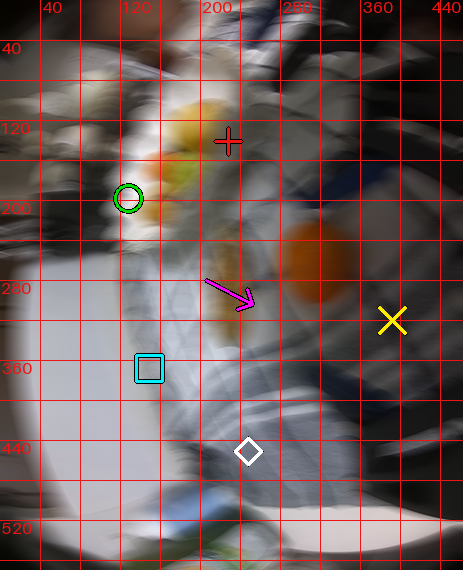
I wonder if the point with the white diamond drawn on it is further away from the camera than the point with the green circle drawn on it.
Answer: No
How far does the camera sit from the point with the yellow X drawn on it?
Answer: About 109 millimetres
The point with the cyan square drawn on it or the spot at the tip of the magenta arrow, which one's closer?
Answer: The spot at the tip of the magenta arrow
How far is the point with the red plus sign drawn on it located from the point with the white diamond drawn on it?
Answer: About 283 millimetres
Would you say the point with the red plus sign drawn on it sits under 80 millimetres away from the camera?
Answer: No
